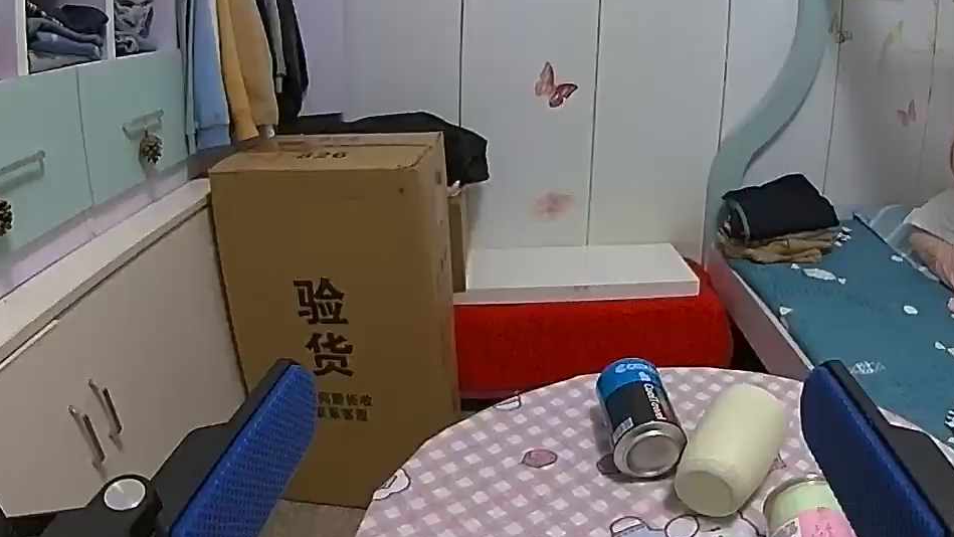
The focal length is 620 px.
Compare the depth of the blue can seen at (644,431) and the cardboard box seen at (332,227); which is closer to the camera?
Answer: The blue can
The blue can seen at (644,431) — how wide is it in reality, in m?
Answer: 0.055 m
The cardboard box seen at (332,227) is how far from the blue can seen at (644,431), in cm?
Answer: 78.1 cm
